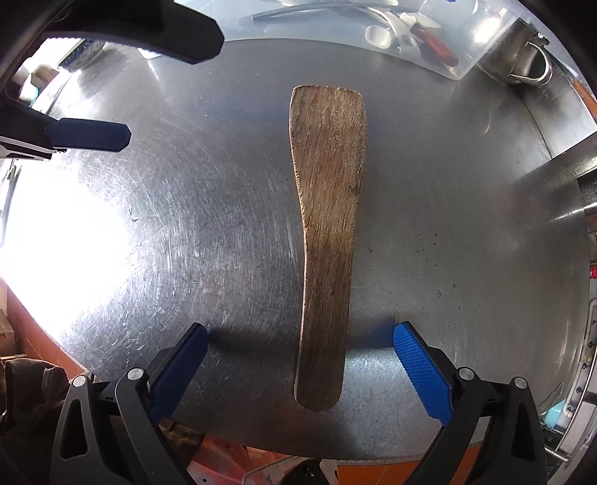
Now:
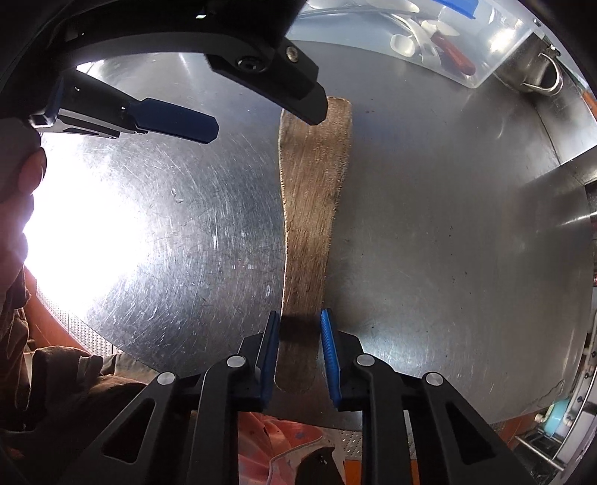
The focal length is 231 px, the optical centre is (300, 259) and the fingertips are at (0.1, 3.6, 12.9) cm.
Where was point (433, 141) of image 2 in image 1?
[419, 137]
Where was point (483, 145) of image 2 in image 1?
[471, 139]
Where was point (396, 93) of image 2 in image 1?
[372, 87]
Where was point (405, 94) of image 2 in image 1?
[382, 88]
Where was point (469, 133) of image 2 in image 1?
[456, 127]
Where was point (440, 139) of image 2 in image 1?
[426, 134]
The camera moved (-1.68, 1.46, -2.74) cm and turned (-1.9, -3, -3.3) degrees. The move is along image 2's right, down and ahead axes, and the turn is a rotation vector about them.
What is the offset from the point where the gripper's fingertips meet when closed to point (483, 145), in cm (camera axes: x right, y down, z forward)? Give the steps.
Same point in image 1: (471, 139)
Lens distortion: too large to triangulate
Estimated depth: about 16.6 cm
Right of the camera: about 19.6 cm
Down from the camera: about -12.2 cm
Offset = (right, down, depth) - fingertips = (19.6, -12.2, 16.6) - (0.1, 3.6, 12.9) = (19.5, -15.8, 3.7) cm
Would closing now pinch that exact spot? no
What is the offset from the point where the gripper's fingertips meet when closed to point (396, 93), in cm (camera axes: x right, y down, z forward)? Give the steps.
Same point in image 1: (372, 87)
Lens distortion: too large to triangulate
Estimated depth: about 17.5 cm
Right of the camera: about 9.8 cm
Down from the camera: about -16.9 cm
Offset = (right, down, depth) - fingertips = (9.8, -16.9, 17.5) - (0.1, 3.6, 12.9) = (9.7, -20.5, 4.6) cm
Would closing now pinch that exact spot? no
